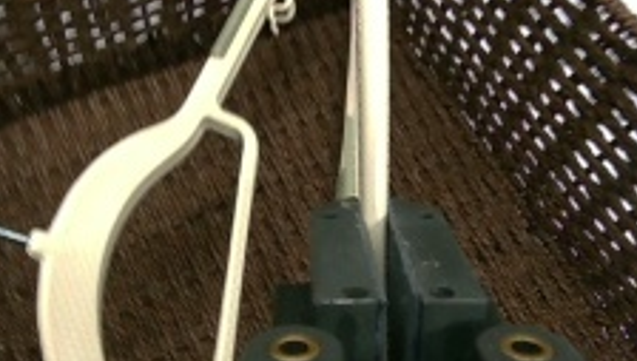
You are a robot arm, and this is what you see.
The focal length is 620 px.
Question: which one is more distant point (231, 214) or point (402, 254)
Answer: point (231, 214)

Question: Please estimate how far point (442, 143) lies from point (402, 254). (in mm)
Answer: 231

Question: Check whether the distance from the camera to point (336, 231) is below 50mm. Write 1 for yes and 0 for no.
Answer: 0

